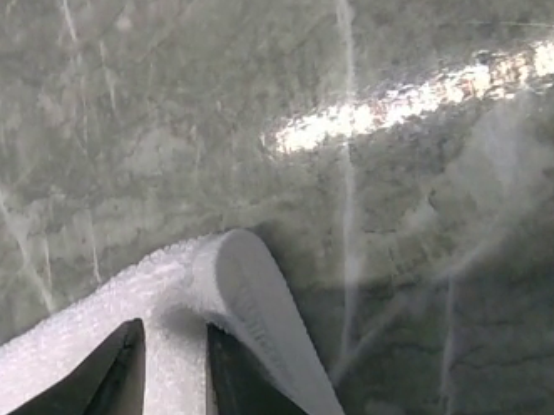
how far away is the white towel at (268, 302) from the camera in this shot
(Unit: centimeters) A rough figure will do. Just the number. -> 13
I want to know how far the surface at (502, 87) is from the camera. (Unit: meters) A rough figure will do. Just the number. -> 0.10
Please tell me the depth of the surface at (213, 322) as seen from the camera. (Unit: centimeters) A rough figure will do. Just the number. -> 14
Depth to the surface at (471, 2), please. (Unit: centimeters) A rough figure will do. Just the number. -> 10
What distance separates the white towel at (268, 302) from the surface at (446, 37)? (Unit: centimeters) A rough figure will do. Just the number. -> 6
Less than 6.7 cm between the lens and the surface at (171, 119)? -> No.
